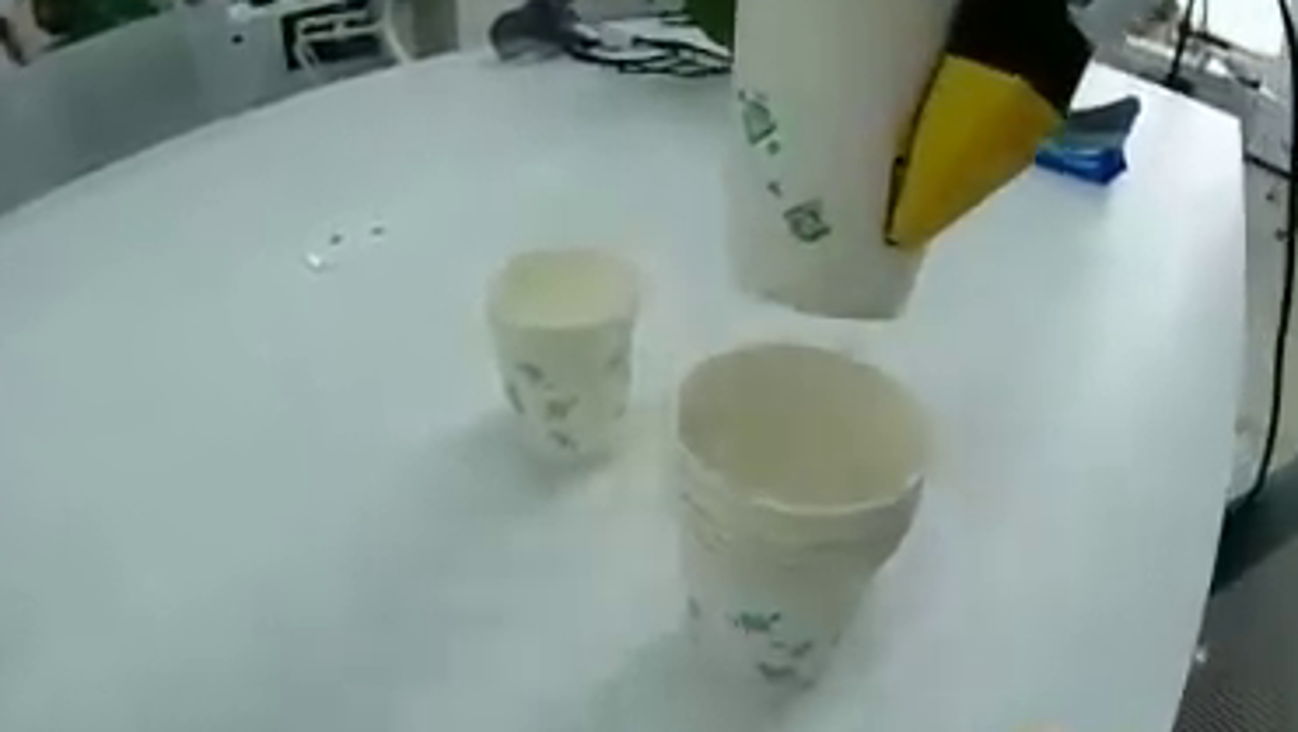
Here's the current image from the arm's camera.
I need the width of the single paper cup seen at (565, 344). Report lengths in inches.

Just about 2.3 inches.

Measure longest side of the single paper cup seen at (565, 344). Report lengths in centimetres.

I'd put the single paper cup seen at (565, 344) at 9.8 centimetres.

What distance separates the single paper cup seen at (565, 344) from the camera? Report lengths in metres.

It's roughly 0.301 metres from the lens.

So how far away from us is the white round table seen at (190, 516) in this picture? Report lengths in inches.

The white round table seen at (190, 516) sits about 11.6 inches away.

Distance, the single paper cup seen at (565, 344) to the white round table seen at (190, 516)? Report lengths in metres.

About 0.205 metres, straight-line.

